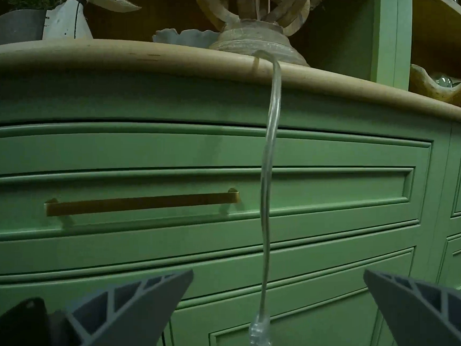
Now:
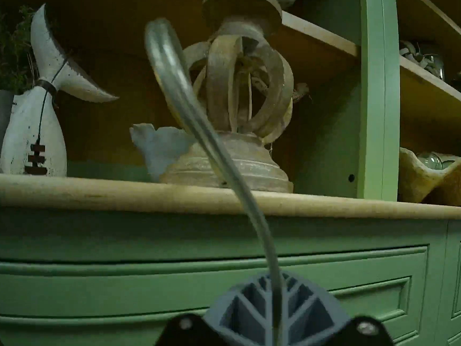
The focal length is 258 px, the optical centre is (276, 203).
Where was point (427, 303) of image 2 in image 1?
[429, 196]
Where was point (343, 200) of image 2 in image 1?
[358, 81]
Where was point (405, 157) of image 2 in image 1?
[416, 73]
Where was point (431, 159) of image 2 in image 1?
[442, 78]
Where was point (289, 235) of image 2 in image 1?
[309, 111]
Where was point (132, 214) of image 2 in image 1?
[181, 80]
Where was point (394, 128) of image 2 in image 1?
[406, 39]
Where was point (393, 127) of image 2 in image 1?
[405, 37]
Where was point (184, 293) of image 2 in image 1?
[224, 152]
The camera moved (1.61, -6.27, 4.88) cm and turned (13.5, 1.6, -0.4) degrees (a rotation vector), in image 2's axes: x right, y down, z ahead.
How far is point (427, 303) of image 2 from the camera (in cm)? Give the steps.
Match in image 1: (429, 196)
Lens distortion: too large to triangulate
Depth by eye ~ 36.7 cm
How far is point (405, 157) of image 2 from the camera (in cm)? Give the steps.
Match in image 1: (416, 73)
Lens distortion: too large to triangulate
Depth by eye ~ 68.5 cm
